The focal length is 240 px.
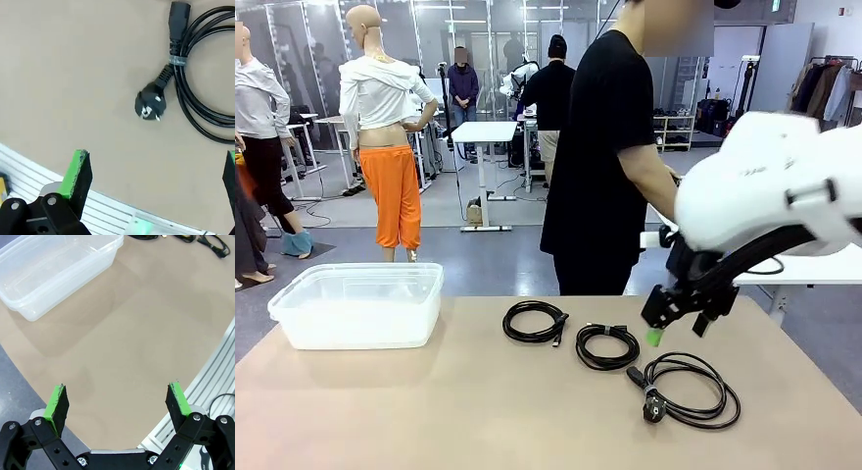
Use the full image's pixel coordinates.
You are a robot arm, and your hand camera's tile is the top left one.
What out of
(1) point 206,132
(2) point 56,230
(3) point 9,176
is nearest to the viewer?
(2) point 56,230

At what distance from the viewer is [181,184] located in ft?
1.095

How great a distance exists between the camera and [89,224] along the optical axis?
61.9 cm

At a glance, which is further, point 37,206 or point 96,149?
point 96,149

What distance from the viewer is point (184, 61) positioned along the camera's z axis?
260 millimetres

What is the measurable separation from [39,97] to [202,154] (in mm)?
248

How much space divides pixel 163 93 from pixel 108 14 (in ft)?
0.396

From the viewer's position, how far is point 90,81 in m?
0.317

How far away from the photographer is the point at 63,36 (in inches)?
12.05

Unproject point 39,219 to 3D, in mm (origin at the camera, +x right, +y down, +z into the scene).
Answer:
(-36, 45, 98)

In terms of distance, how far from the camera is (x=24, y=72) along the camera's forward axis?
1.115ft

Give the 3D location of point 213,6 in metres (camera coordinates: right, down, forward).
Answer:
(0.110, -0.132, 0.245)

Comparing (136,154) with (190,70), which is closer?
(190,70)

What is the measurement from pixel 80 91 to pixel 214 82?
17.7 centimetres

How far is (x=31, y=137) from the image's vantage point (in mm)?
375

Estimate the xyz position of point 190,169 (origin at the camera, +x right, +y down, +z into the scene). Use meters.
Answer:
(0.102, 0.074, 0.322)

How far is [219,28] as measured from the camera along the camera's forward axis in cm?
24.8

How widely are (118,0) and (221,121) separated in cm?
20.0

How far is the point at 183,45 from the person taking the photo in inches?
10.12

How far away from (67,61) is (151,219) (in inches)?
16.98

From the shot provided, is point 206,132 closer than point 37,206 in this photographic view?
No

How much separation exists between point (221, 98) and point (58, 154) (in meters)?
0.257

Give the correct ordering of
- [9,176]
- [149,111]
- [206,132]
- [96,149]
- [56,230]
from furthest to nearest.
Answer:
[9,176], [96,149], [206,132], [149,111], [56,230]
